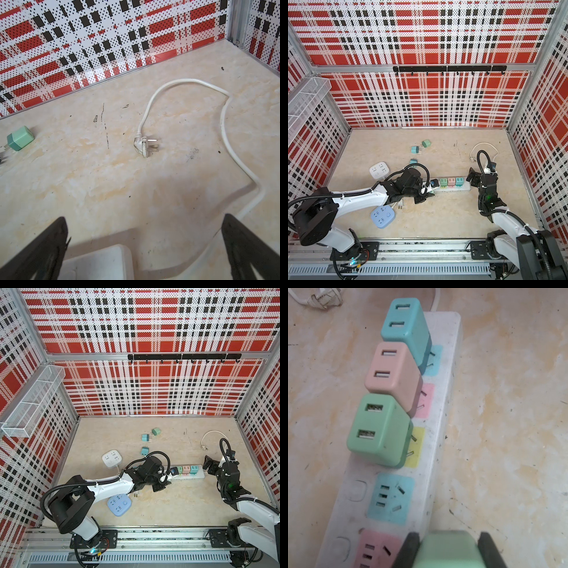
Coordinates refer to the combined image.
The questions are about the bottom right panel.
sensor-to-white power strip located at [443, 387] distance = 18.4 cm
the spot at [347, 380] or the teal plug located at [404, 322] in front = The teal plug located at [404, 322]
depth excess of the spot at [559, 300] over the spot at [364, 524] = 5.8 cm
more remote of the spot at [503, 312] and the spot at [499, 473] = The spot at [503, 312]
the spot at [490, 334]/the spot at [561, 516] closer to camera = The spot at [561, 516]
the teal plug located at [404, 322]–the white power strip located at [443, 387] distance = 6.0 cm
